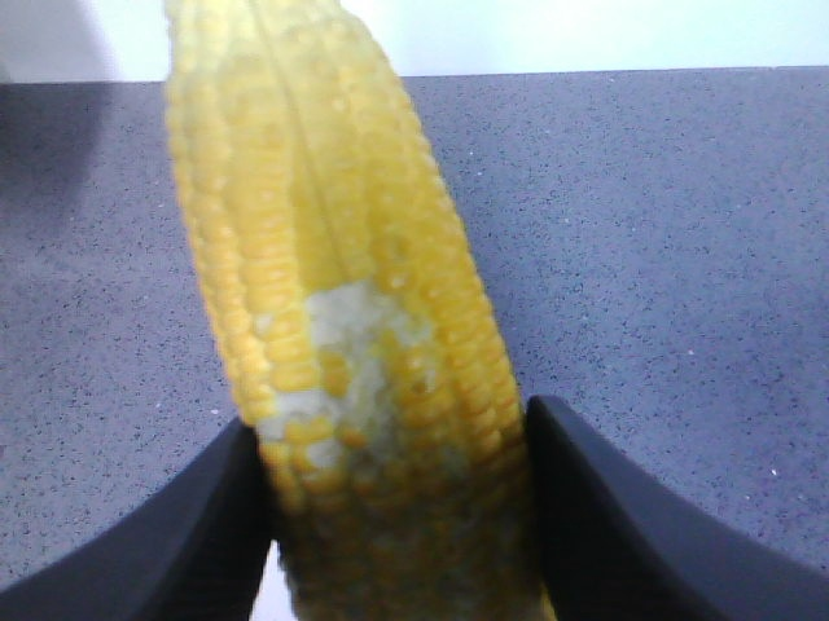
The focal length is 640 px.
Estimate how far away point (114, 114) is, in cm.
57.8
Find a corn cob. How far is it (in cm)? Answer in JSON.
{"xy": [360, 346], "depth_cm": 9.4}
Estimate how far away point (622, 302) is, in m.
0.442
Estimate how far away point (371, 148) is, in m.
0.094
